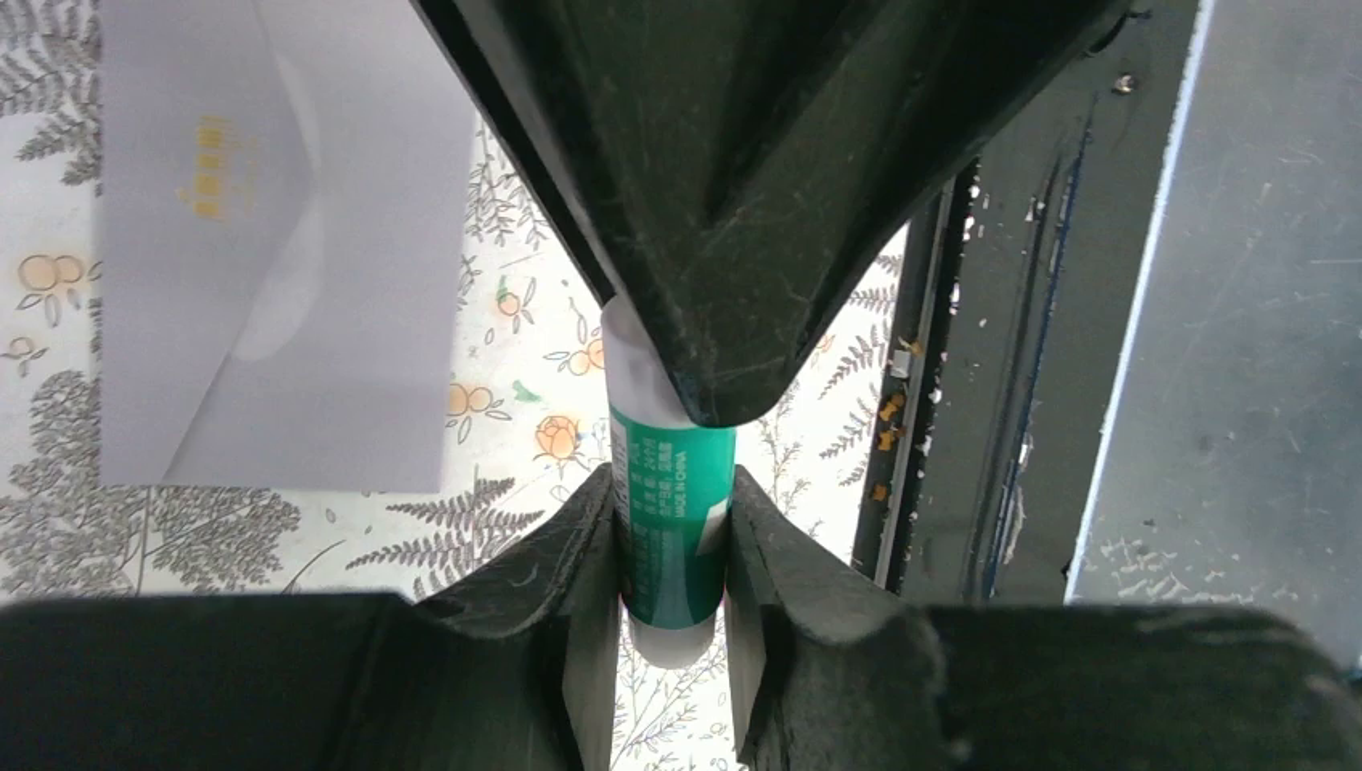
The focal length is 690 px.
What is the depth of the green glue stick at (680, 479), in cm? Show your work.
True span: about 1.8 cm
Edges: (614, 483), (733, 476)
Span in pixels = sqrt((733 - 614)^2 + (483 - 476)^2) = 119 px
Distance = focal length * true span / span in pixels = 690 * 1.8 / 119 = 10.4 cm
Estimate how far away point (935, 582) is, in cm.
37.4
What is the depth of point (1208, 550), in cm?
44.7
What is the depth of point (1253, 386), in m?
0.427
